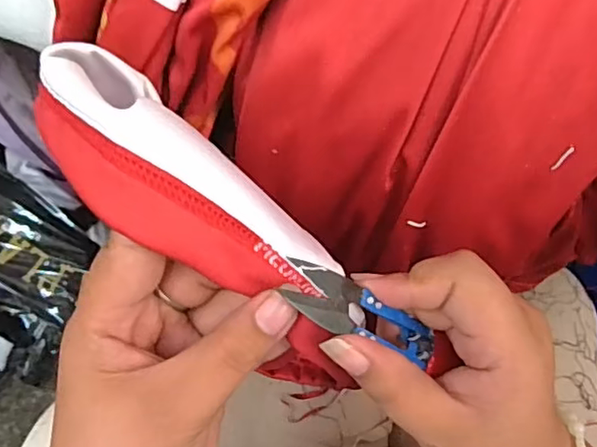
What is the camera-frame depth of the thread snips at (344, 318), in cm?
22.6
